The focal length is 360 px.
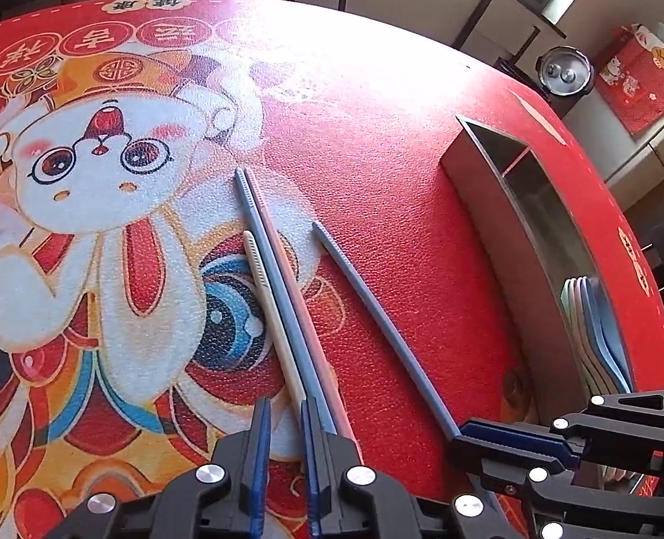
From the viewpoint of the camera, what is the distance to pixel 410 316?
174 millimetres

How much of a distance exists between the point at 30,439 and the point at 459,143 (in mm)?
294

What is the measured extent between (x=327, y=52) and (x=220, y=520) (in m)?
0.361

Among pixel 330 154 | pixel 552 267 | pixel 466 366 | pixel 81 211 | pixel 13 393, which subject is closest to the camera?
pixel 13 393

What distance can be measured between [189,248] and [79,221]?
5.7 centimetres

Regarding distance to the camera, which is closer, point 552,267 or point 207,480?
point 207,480

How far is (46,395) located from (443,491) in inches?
6.87

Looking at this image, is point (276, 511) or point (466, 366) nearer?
point (276, 511)

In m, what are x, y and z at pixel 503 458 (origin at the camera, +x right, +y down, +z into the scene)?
(0.073, 0.073, 0.118)

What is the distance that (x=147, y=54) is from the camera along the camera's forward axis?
21.6 centimetres

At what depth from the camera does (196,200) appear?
16.2cm

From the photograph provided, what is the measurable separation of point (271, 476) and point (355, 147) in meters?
0.197

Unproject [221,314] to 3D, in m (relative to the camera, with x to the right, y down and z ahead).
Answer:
(-0.045, 0.018, 0.139)

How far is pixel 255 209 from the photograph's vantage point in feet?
0.552

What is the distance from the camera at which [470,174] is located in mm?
227

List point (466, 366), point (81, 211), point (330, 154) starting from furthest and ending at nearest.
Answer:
point (330, 154)
point (466, 366)
point (81, 211)

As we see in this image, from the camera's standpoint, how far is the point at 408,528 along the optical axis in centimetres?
5.7

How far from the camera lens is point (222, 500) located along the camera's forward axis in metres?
0.066

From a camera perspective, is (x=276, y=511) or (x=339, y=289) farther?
(x=339, y=289)

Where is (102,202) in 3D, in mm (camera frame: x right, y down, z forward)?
(-108, -36, 143)

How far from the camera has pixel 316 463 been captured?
3.17 inches

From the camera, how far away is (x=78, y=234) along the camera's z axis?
131mm

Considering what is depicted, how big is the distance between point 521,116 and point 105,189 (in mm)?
522
